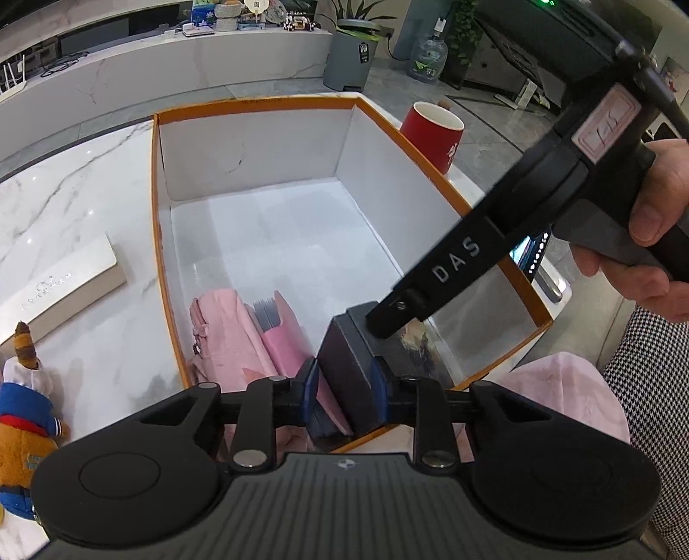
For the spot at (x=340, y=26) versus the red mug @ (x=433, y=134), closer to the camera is the red mug @ (x=433, y=134).
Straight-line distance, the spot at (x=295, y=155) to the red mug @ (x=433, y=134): 17.8 centimetres.
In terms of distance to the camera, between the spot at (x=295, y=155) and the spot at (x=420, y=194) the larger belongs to the spot at (x=295, y=155).
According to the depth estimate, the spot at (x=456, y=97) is 198.8 centimetres from the camera.
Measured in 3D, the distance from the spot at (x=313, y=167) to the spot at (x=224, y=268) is 16.4 centimetres.
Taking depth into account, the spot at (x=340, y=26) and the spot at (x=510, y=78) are 202.3 centimetres apart.
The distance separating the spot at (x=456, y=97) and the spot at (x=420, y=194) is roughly 232.7 centimetres.
